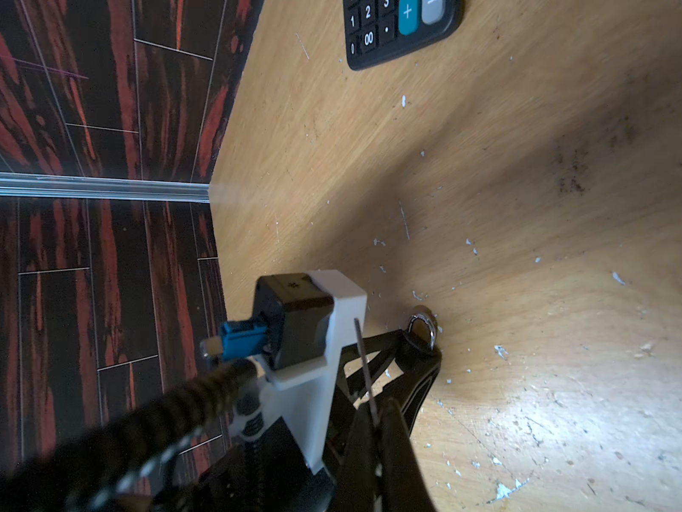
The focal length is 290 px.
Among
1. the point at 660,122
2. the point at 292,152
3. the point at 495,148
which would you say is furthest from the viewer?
the point at 292,152

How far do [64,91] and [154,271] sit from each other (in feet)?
1.365

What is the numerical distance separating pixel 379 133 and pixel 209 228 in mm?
822

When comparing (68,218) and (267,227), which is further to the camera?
(68,218)

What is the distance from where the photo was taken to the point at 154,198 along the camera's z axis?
35.07 inches

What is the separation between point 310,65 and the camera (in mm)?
336

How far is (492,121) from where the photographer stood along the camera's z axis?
0.161 m

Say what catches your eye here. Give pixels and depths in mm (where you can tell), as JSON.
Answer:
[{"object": "black desk calculator", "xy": [394, 31], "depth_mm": 201}, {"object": "key", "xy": [363, 363]}]

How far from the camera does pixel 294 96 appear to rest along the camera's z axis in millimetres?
377

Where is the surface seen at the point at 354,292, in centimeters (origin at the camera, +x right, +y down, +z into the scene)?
(0.7, 1.6, 13.4)

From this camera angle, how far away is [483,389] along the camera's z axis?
0.595 feet

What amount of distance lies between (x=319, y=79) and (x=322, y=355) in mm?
296

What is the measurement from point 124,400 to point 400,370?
0.767 metres

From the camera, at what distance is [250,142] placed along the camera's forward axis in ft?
1.762

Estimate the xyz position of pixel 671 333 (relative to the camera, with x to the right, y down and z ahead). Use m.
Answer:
(0.139, 0.031, 0.104)

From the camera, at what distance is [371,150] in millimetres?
258

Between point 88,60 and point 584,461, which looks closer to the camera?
point 584,461

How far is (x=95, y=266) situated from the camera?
30.86 inches
